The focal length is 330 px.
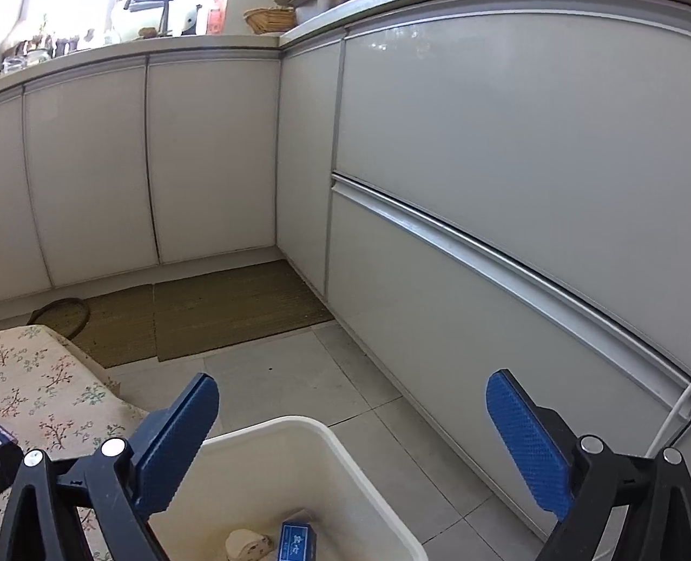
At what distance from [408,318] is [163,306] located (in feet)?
2.39

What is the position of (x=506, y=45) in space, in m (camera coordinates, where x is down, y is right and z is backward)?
(-0.263, 0.177, -0.271)

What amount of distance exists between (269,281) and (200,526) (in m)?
0.81

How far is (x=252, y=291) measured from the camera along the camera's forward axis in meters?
0.99

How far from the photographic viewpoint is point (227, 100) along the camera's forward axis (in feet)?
2.65

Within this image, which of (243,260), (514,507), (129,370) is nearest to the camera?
(514,507)

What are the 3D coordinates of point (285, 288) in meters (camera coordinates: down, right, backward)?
(0.026, -0.183, -1.020)

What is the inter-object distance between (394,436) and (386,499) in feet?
0.45

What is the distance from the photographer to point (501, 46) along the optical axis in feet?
0.91

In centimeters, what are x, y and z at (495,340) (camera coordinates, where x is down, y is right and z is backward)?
(7.4, 18.6, -38.0)

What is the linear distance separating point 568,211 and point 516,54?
18.1 cm

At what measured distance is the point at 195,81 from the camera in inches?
28.88

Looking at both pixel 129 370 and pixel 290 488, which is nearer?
pixel 290 488

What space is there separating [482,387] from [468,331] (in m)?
0.08

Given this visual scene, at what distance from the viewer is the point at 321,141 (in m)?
0.69

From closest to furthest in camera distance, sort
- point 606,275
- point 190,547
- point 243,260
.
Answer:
point 606,275, point 190,547, point 243,260

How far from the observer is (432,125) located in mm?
405

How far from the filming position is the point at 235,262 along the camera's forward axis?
1082 millimetres

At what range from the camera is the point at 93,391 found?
1.005 feet

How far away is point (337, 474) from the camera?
29.3 cm

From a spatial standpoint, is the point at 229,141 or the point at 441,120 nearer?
the point at 441,120

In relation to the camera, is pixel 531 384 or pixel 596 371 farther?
pixel 531 384

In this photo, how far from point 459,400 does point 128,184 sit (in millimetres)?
959
